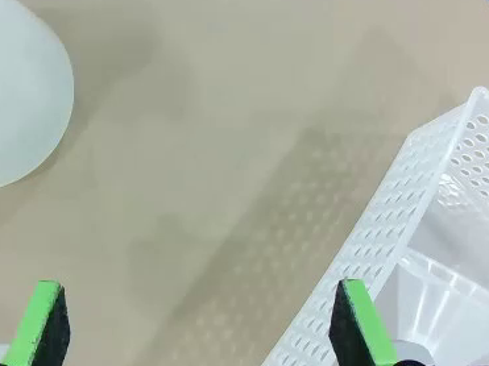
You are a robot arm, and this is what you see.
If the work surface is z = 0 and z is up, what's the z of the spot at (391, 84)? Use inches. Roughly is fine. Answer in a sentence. Its height is 0 inches.
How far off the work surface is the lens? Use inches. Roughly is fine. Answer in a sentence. It's 10 inches up.
